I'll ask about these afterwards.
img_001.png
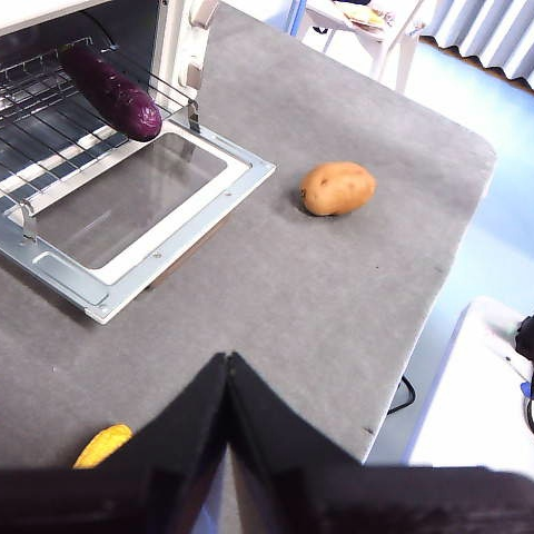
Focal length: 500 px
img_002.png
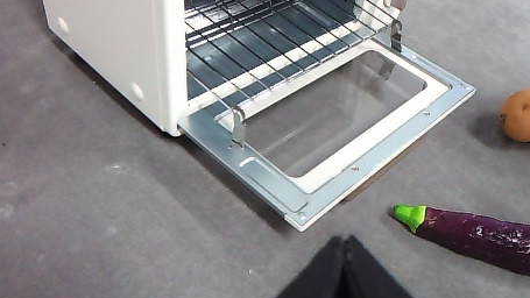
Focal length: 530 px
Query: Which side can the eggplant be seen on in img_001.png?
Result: Left.
